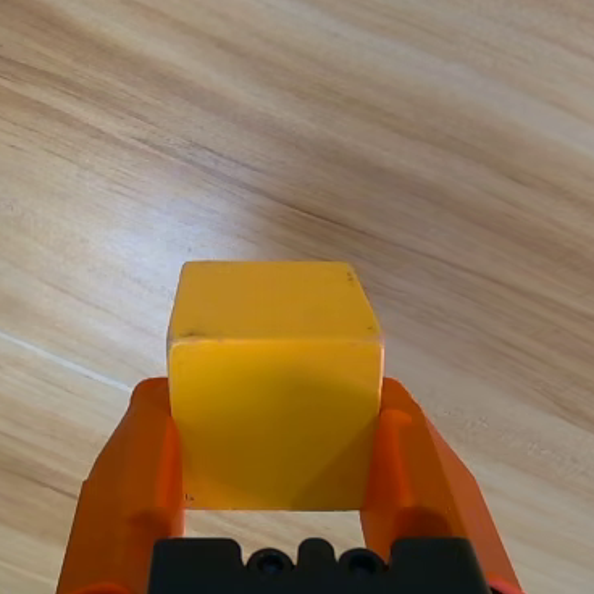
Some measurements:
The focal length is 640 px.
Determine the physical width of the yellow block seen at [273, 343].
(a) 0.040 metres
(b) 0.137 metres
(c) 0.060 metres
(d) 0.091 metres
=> (a) 0.040 metres
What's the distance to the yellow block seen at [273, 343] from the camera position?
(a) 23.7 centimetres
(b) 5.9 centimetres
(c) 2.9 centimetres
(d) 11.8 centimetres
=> (d) 11.8 centimetres
